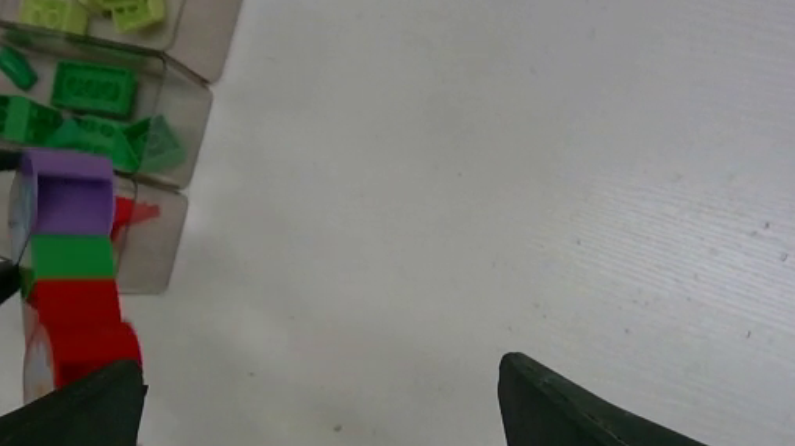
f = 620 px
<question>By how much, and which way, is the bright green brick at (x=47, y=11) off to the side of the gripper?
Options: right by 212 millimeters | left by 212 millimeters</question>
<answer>left by 212 millimeters</answer>
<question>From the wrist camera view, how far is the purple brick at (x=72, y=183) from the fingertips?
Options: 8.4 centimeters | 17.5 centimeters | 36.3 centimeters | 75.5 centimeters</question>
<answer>17.5 centimeters</answer>
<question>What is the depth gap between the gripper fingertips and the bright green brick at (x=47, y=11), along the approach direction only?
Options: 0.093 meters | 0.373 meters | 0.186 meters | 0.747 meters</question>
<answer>0.373 meters</answer>
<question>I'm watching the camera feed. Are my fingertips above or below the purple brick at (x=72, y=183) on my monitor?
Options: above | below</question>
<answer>below</answer>
